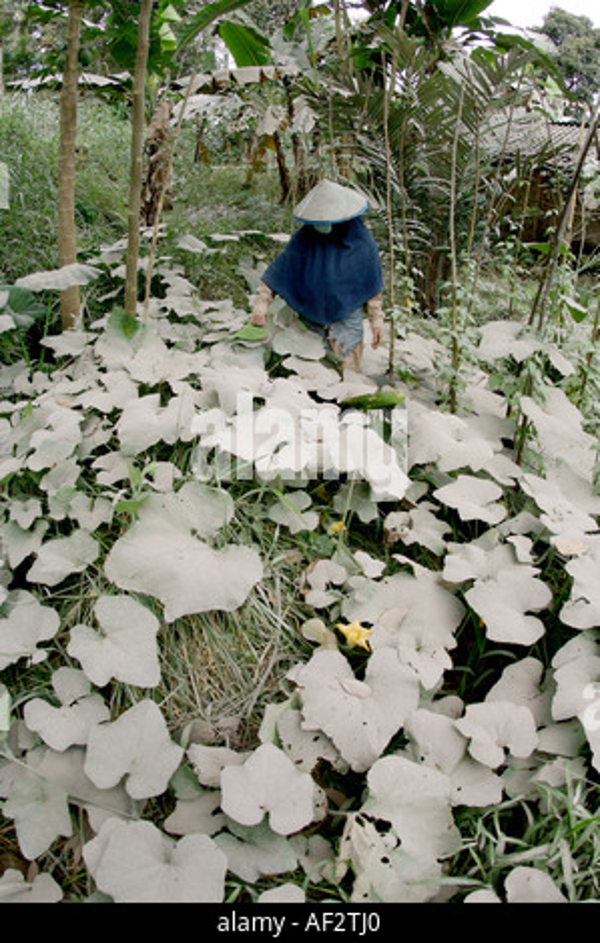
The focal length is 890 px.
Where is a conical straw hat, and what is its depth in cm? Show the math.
Position in the image: (330, 203)
Opposite edges: (293, 211), (364, 199)
Apparent size = sqrt((364 - 293)^2 + (211 - 199)^2) = 72 px
Physical size: about 38.7 cm
Distance = focal length * physical size / apparent size = 890 * 38.7 / 72 = 478.4 cm
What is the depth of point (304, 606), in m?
4.013
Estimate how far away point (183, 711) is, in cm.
371.7
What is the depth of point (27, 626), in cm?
375.0
